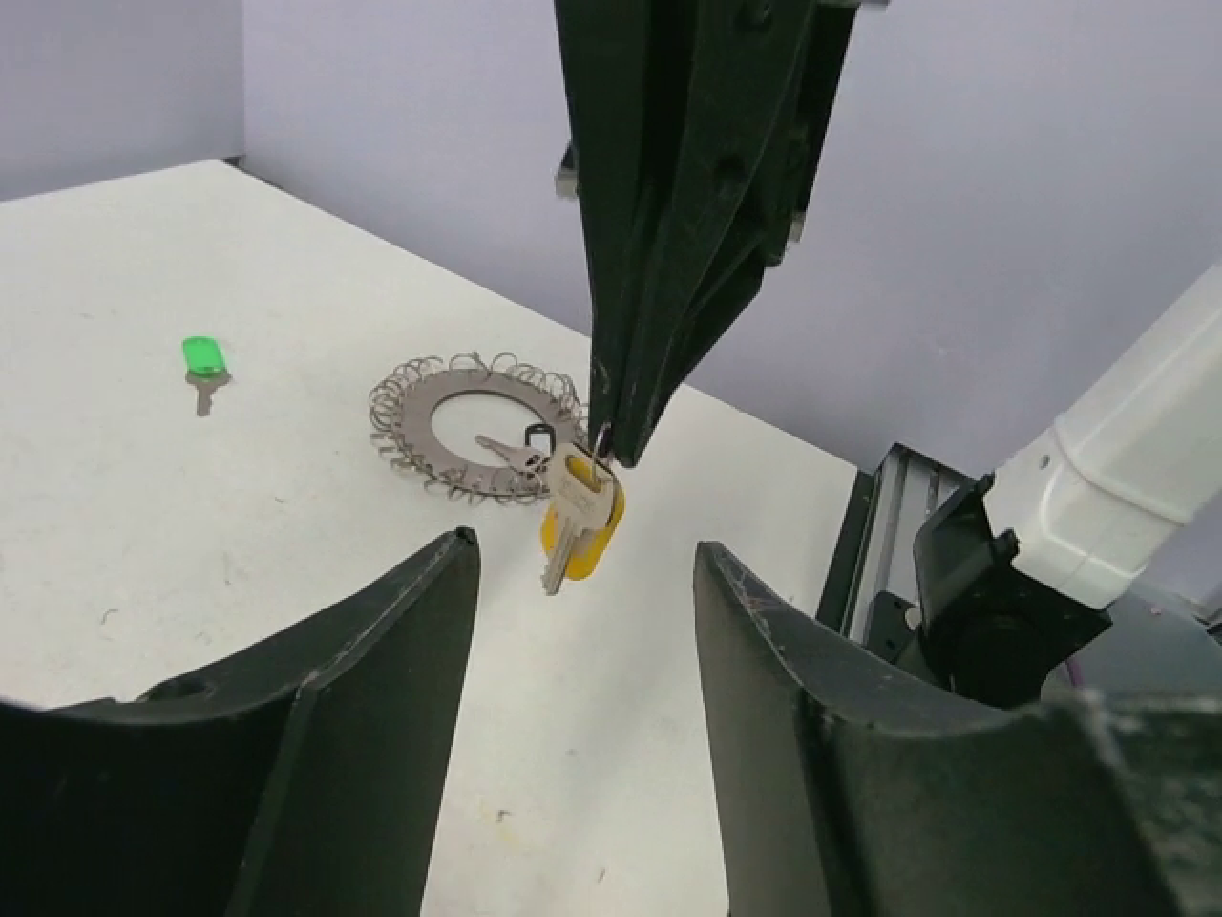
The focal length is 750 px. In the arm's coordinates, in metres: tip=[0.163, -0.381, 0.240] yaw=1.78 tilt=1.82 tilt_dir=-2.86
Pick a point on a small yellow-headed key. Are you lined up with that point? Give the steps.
Small yellow-headed key: pixel (596, 476)
Going straight down, the gripper lands: below the image
Gap right in the image ≈ 0.008 m
Gap up in the image ≈ 0.055 m
Image right, in the arm's axes = (cos(yaw), sin(yaw)) = (cos(1.78), sin(1.78)) = (-0.208, 0.978)
Image up, in the arm's axes = (-sin(yaw), cos(yaw)) = (-0.978, -0.208)
Move = gap right × image right + gap up × image up = 0.008 × (-0.208, 0.978) + 0.055 × (-0.978, -0.208) = (-0.055, -0.004) m
Goal = tip + move = (0.163, -0.381) + (-0.055, -0.004) = (0.108, -0.385) m
Length of the move = √((-0.055)² + (-0.004)²) = 0.055 m
Lined up (within 0.02 m)? 0.055 ≥ 0.02, so no
